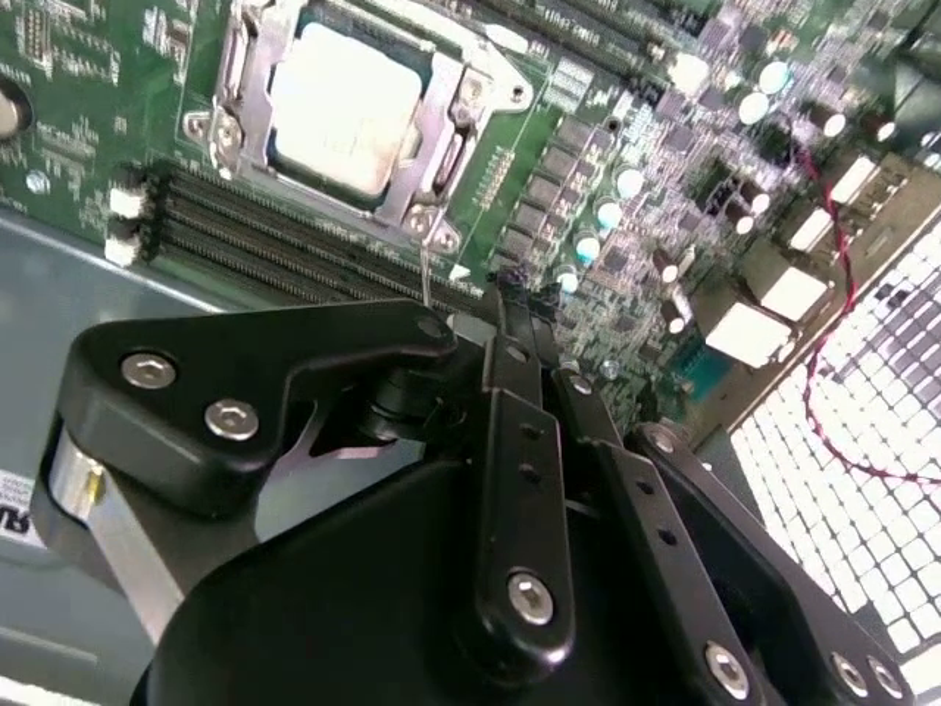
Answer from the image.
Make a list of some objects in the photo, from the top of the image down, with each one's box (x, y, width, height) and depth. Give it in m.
green motherboard: [0, 0, 920, 425], 0.192 m
white metal mesh: [732, 229, 209, 431], 0.141 m

